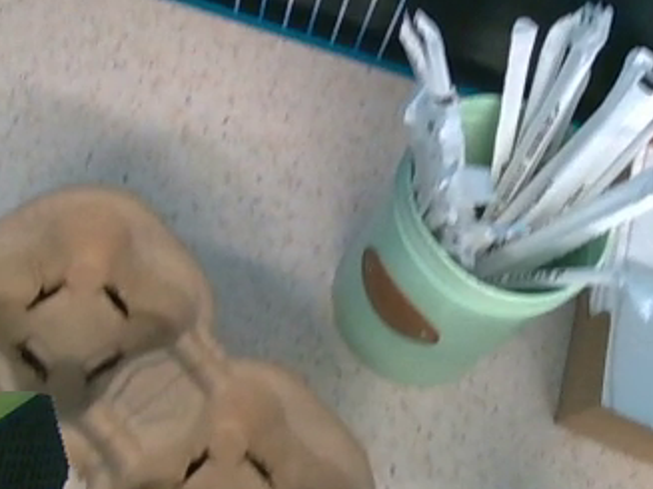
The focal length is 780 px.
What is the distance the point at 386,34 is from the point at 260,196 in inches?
6.16

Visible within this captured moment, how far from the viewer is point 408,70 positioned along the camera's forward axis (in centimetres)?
57.3

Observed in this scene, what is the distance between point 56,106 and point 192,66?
0.09 metres

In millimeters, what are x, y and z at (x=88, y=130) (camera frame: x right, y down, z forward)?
(-147, -72, 496)

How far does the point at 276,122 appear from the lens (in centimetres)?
52.5

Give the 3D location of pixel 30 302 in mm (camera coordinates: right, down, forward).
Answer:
(-140, 26, 393)

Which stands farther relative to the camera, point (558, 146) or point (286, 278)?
point (286, 278)

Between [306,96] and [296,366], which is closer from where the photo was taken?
[296,366]

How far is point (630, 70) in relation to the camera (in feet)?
1.05

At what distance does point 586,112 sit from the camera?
576 millimetres

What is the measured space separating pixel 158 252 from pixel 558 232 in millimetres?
187

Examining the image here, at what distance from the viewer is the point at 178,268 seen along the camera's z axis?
37.7cm

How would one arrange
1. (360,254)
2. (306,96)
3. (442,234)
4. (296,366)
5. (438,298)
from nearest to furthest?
(442,234), (438,298), (360,254), (296,366), (306,96)

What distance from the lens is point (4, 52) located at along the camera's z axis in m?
0.51

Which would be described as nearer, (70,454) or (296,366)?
(70,454)

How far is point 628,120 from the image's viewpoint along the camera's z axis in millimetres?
323

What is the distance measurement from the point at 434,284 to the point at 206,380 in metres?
0.11

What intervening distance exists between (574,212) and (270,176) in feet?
0.73

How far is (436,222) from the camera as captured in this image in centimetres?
32.5

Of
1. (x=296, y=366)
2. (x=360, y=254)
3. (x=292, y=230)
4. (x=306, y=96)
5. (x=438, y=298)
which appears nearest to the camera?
(x=438, y=298)

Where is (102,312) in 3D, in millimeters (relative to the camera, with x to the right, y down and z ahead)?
(-108, 32, 398)

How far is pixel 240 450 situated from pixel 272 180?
182mm

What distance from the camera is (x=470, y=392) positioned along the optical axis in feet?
1.57
